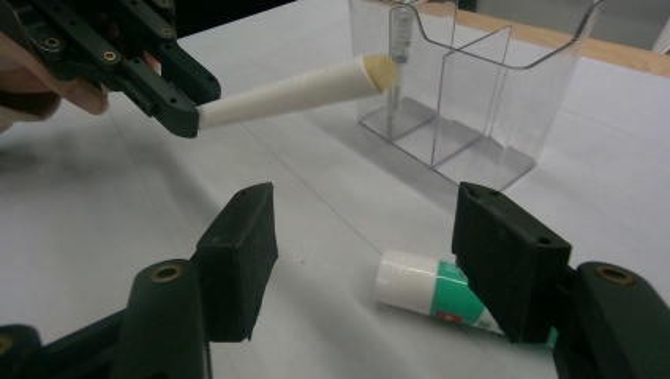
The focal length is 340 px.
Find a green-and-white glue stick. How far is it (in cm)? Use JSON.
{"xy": [422, 281], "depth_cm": 14.9}
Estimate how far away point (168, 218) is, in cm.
22.6
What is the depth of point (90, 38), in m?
0.16
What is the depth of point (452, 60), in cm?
17.3
